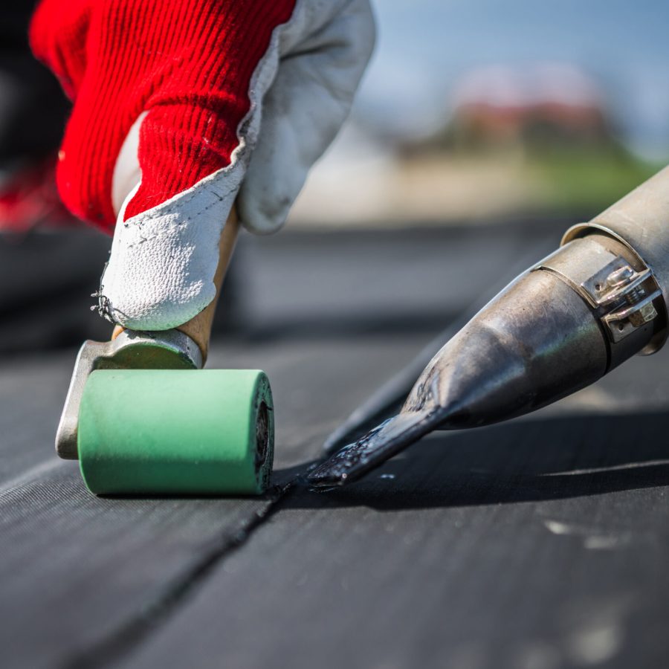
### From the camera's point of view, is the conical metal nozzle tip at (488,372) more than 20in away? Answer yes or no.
No.

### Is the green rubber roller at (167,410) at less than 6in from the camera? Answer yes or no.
No.

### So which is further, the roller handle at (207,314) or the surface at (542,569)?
Looks like the roller handle at (207,314).

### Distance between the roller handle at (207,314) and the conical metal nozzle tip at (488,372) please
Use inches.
They're about 2.7in apart.

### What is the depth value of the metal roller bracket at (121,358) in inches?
Roughly 12.2in from the viewpoint.

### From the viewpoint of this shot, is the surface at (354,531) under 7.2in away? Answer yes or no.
No.

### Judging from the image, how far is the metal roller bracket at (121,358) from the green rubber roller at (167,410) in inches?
Approximately 1.0in.

